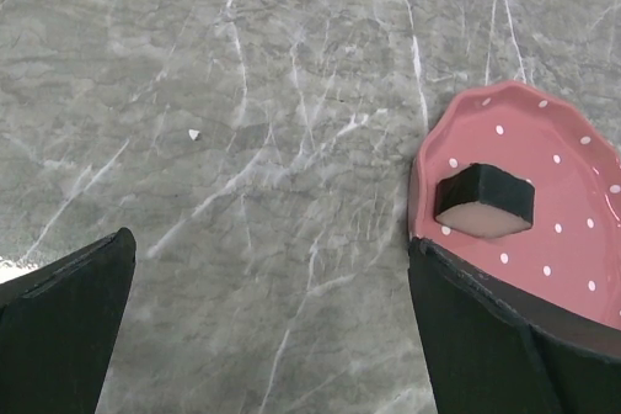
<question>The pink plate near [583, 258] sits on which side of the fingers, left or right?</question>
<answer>right</answer>
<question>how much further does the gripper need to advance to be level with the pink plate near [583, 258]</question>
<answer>8.9 cm</answer>
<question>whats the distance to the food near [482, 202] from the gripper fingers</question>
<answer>14.4 cm</answer>
